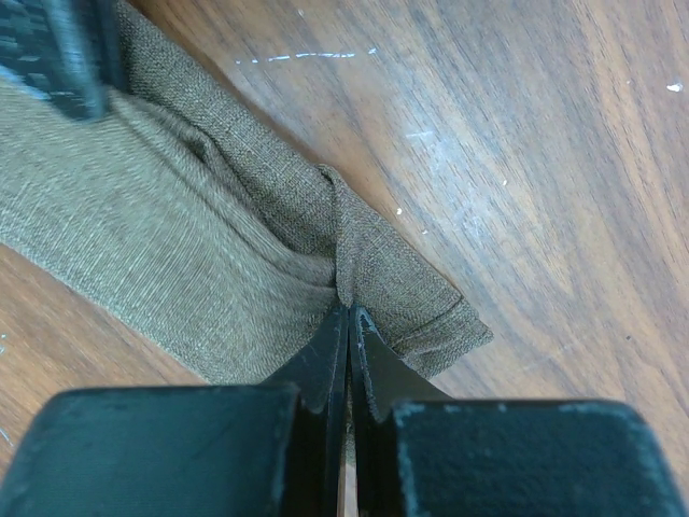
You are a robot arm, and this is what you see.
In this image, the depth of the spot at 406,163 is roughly 14.4 centimetres.
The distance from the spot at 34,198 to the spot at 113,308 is 4.3 centimetres.
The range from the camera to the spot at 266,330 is 14.6 centimetres.
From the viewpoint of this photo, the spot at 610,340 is 16.7 centimetres away.
